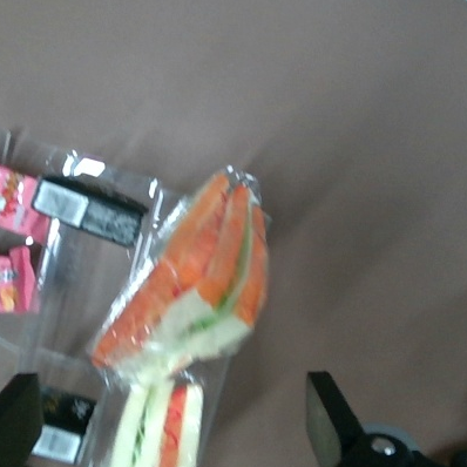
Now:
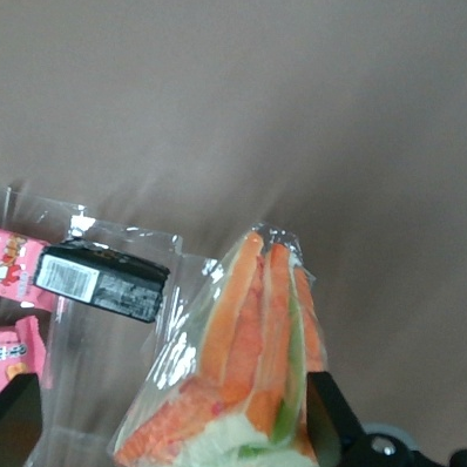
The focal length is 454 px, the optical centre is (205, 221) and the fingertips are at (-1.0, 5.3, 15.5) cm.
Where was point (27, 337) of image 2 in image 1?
[19, 264]
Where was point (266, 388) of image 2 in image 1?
[216, 280]
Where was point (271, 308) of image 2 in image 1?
[228, 227]
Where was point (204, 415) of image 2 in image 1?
[166, 297]
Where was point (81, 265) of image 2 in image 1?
[73, 193]
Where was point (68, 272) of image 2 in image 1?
[62, 199]
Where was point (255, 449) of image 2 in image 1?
[204, 323]
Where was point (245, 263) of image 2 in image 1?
[211, 195]
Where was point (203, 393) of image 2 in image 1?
[166, 275]
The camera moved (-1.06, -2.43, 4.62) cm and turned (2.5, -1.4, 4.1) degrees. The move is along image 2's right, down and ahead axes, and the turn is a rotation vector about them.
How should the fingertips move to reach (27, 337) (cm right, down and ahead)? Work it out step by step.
In image 1: (19, 264)
Lens distortion: small
Without the rotation = (19, 264) rotated by (-2.5, 1.4, -4.1) degrees = (35, 296)
Disparity in y = 296 - 337 = -41 px
Pixels from centre = 296 - 221 = 75 px
Depth = (focal length · move down - pixels from centre · move ahead) / disparity = (454 · (-2.43) - 75 · 4.62) / (-41) = (-1103.22 - 346.5) / (-41) = -1449.72 / (-41) = 35.4 cm
Right of the camera = (x - centre x) · depth / focal length = (27 - 205) · 35.4 / 454 = -13.9 cm
Down from the camera = (y - centre y) · depth / focal length = (337 - 221) · 35.4 / 454 = 9.0 cm
From the fingertips = (right, down, depth) - fingertips = (-13.9, 9.0, 35.4) - (-1.0, 5.3, 15.5) = (-12.9, 3.7, 19.9) cm
Between the fingers? no
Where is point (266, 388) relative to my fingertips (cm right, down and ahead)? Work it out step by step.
In image 1: (216, 280)
Lens distortion: small
Without the rotation = (216, 280) rotated by (-2.5, 1.4, -4.1) degrees = (232, 299)
Disparity in y = 299 - 388 = -89 px
Pixels from centre = 299 - 221 = 78 px
Depth = (focal length · move down - pixels from centre · move ahead) / disparity = (454 · (-2.43) - 78 · 4.62) / (-89) = (-1103.22 - 360.36) / (-89) = -1463.58 / (-89) = 16.4 cm
Right of the camera = (x - centre x) · depth / focal length = (266 - 205) · 16.4 / 454 = 2.2 cm
Down from the camera = (y - centre y) · depth / focal length = (388 - 221) · 16.4 / 454 = 6.0 cm
From the fingertips = (right, down, depth) - fingertips = (2.2, 6.0, 16.4) - (-1.0, 5.3, 15.5) = (3.2, 0.7, 0.9) cm
Between the fingers? maybe
